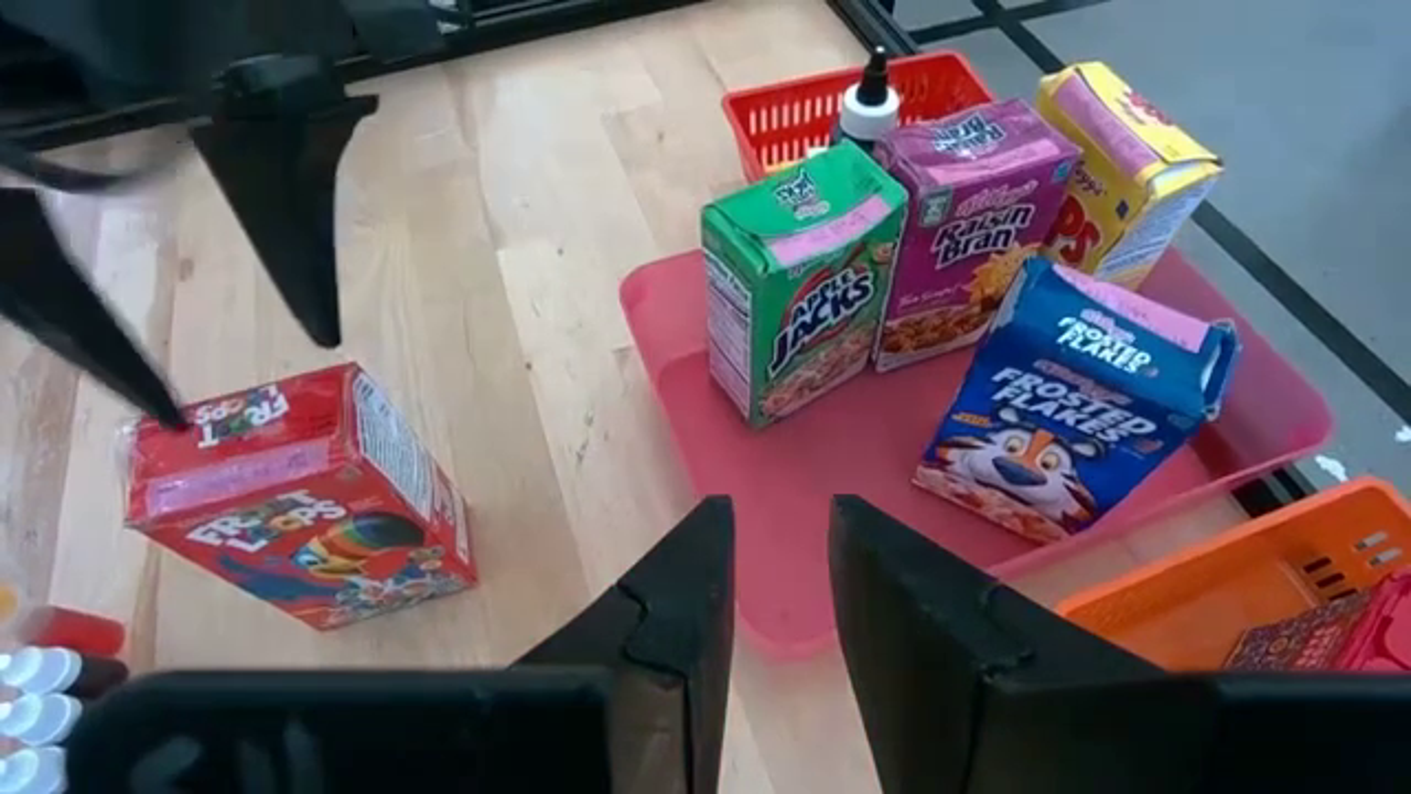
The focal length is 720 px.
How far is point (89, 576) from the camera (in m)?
0.329
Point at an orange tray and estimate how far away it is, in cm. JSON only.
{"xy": [1315, 550], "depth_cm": 29.4}
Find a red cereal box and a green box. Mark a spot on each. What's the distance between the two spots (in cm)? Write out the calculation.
Red cereal box: at (296, 495), depth ~ 22.4 cm
Green box: at (801, 234), depth ~ 26.9 cm
Offset across the image ~ 18.8 cm
Depth offset = 26.9 - 22.4 = 4.5 cm
Total distance = sqrt(offset across the image**2 + depth offset**2) = sqrt(18.8**2 + 4.5**2) = 19.3 cm
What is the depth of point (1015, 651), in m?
0.060
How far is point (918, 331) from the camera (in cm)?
35.1
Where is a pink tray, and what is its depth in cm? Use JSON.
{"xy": [845, 448], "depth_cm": 35.3}
